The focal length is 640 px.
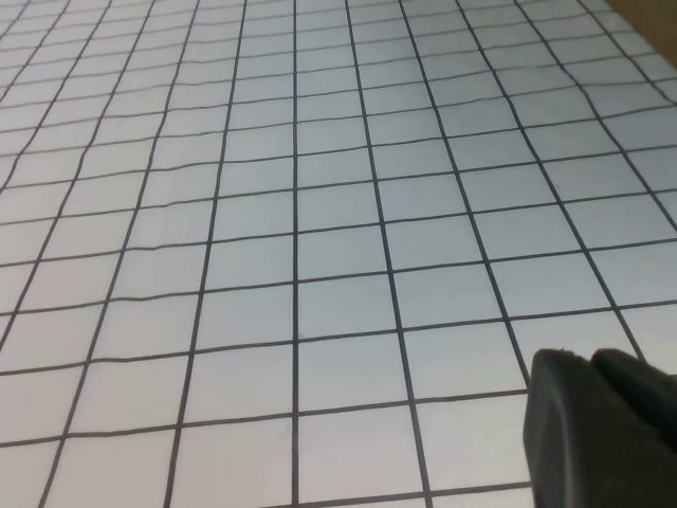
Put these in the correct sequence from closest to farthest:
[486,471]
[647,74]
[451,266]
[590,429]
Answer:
1. [590,429]
2. [486,471]
3. [451,266]
4. [647,74]

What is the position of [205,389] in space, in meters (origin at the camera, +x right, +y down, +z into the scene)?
(-0.053, 0.054, 0.271)

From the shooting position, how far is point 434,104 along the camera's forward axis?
435mm

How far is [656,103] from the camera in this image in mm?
412

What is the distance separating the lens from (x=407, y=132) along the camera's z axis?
0.411m

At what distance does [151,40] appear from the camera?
54.7 cm

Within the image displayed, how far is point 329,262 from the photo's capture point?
1.064ft

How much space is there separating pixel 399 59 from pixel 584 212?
8.36 inches

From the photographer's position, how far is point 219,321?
29.9 cm

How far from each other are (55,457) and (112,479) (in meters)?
0.028

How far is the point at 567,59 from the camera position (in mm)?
465

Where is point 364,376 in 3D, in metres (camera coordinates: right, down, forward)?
(0.014, 0.048, 0.270)

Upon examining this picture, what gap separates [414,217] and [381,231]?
21 mm

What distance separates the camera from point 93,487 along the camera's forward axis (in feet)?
0.797

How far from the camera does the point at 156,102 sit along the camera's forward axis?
1.518 feet

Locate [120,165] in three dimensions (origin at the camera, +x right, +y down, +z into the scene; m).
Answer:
(-0.133, -0.061, 0.404)

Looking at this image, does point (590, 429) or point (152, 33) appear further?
point (152, 33)

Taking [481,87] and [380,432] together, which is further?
[481,87]

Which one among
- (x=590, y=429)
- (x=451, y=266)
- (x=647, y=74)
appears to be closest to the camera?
(x=590, y=429)

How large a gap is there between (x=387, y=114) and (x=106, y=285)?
0.215 meters

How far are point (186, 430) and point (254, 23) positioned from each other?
405 millimetres

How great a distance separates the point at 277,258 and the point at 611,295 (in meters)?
0.160

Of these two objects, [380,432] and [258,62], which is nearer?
[380,432]
